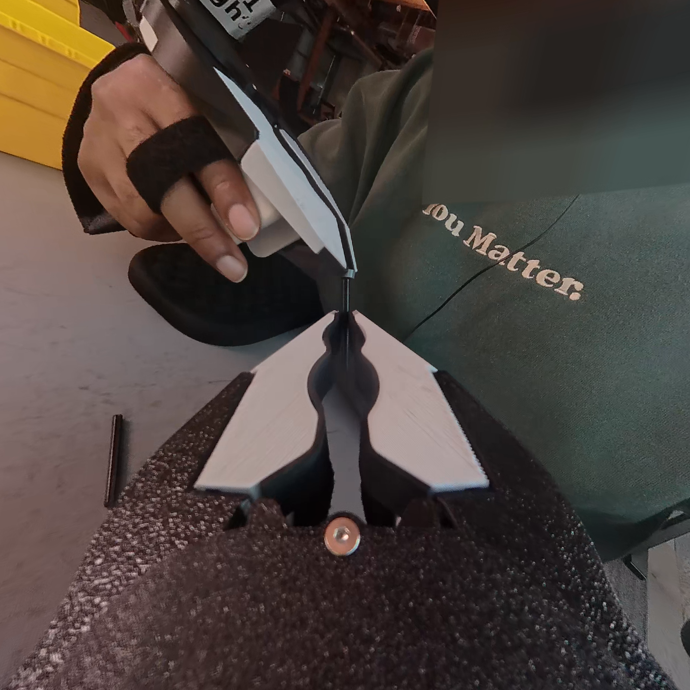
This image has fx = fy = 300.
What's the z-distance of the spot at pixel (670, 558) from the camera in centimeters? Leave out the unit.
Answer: 184.4
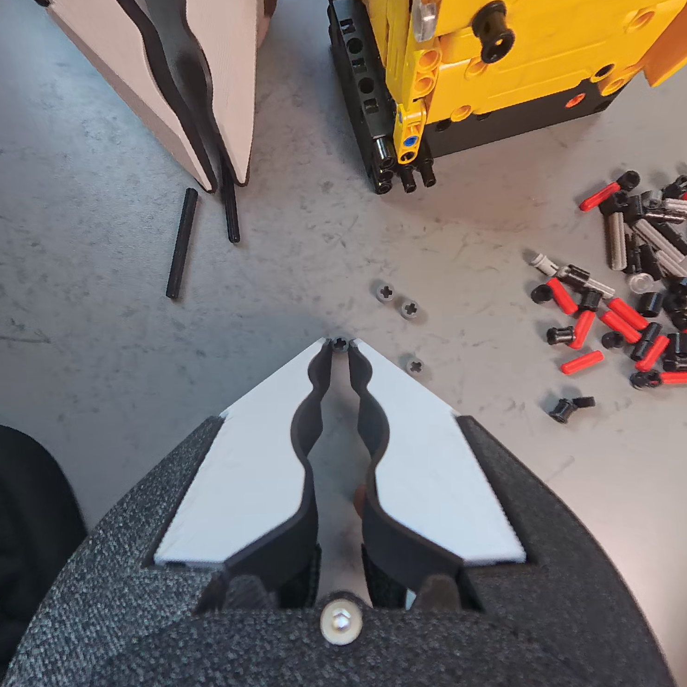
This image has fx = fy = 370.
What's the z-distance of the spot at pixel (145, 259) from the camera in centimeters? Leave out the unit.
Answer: 16.4
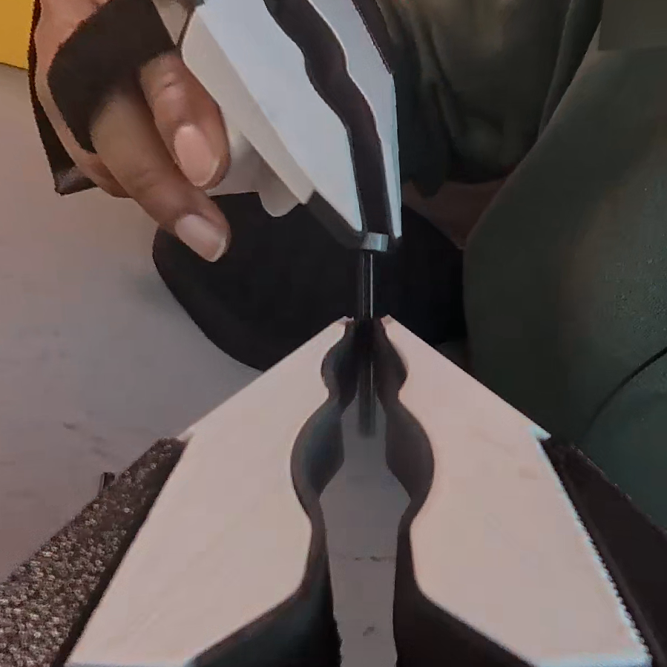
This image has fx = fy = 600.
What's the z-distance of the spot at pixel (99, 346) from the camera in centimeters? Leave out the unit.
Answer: 25.1
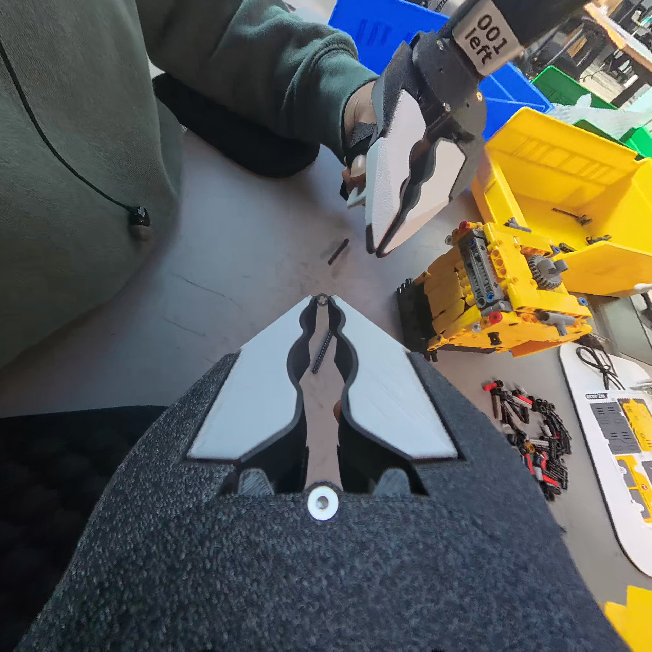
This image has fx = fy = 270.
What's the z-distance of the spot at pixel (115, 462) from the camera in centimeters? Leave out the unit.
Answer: 14.2
